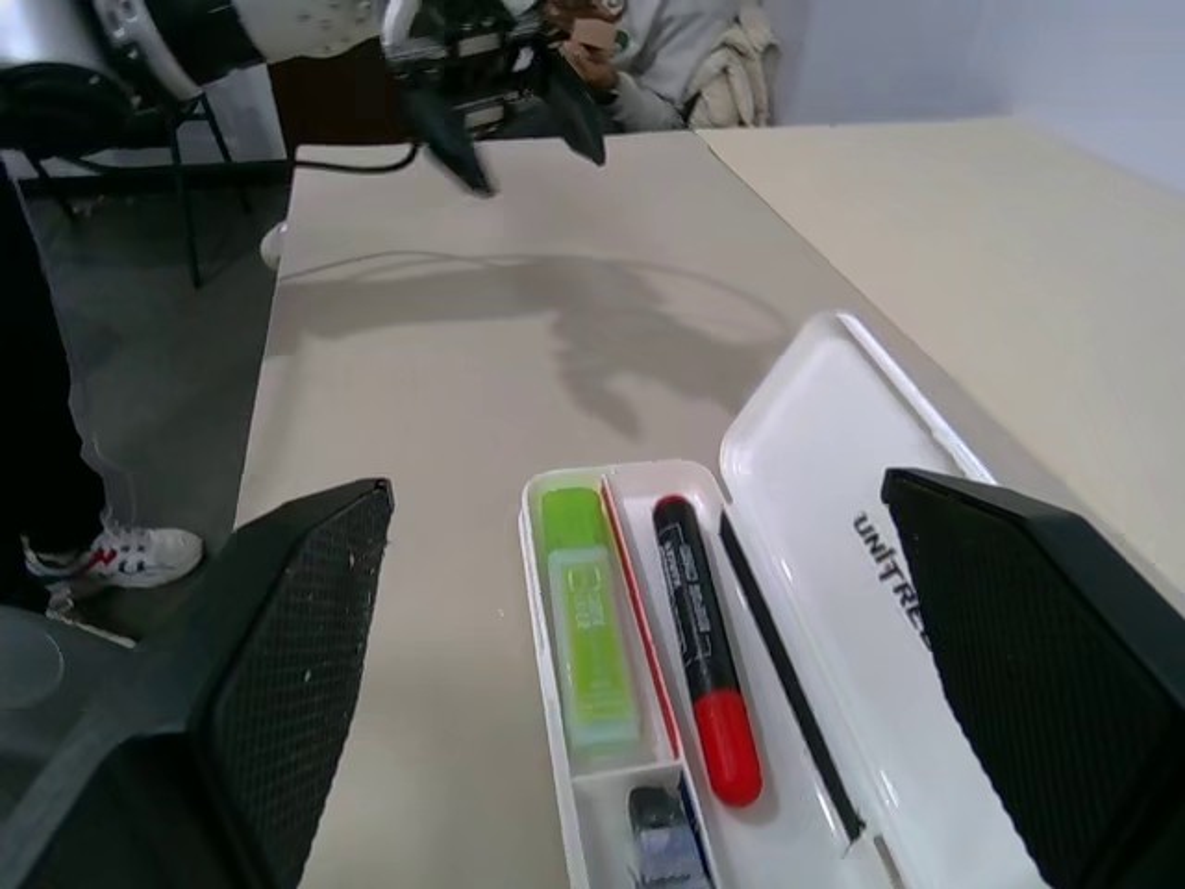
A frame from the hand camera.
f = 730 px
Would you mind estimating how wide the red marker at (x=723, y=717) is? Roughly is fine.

2 cm

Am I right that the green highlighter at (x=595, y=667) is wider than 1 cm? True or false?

true

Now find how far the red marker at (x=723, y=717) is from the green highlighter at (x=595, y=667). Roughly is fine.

5 cm

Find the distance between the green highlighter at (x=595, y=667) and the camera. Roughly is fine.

28 cm

